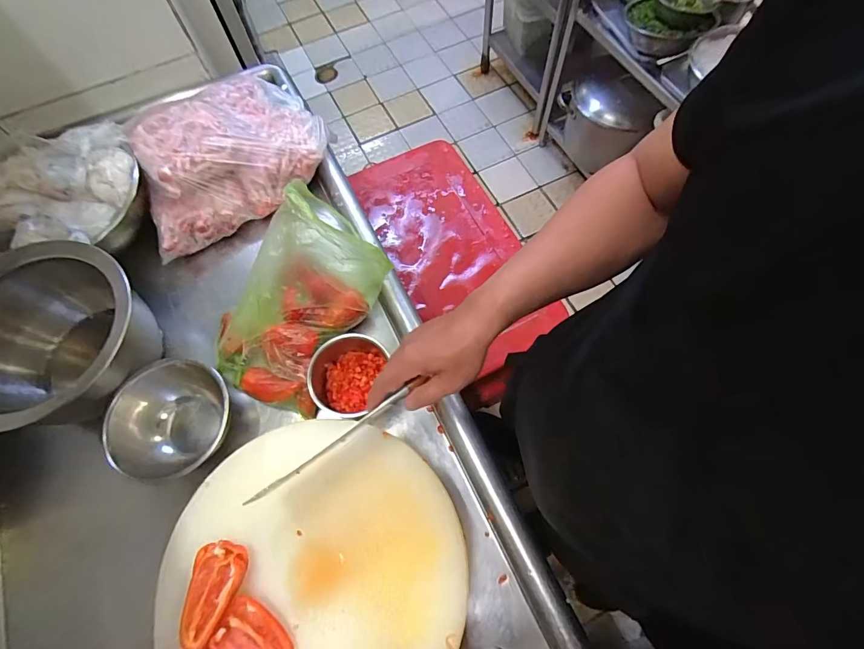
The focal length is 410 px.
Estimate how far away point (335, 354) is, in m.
0.560
